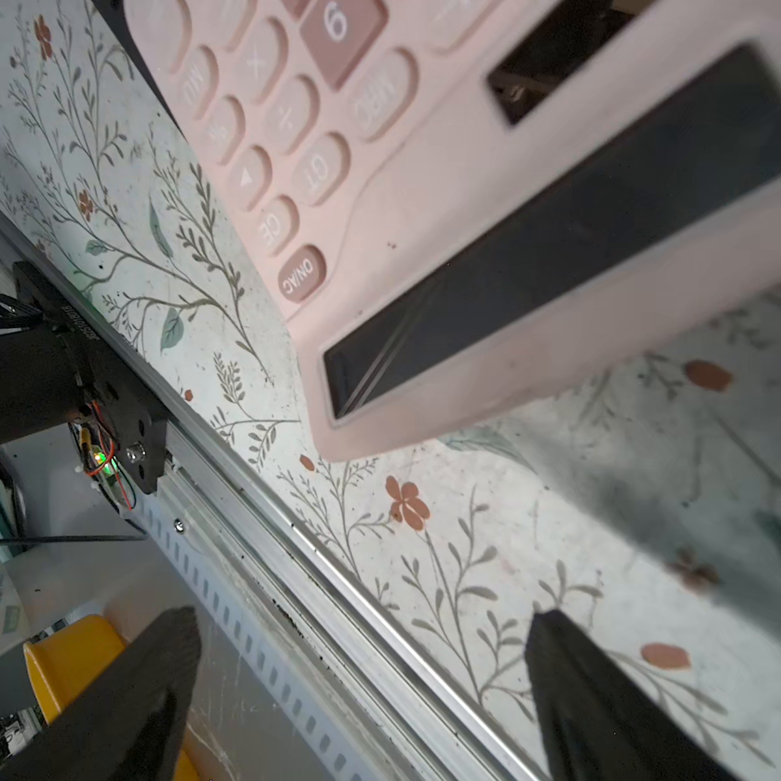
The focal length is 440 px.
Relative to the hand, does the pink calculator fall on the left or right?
Right
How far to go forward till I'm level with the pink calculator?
About 1.7 centimetres
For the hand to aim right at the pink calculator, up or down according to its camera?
Up
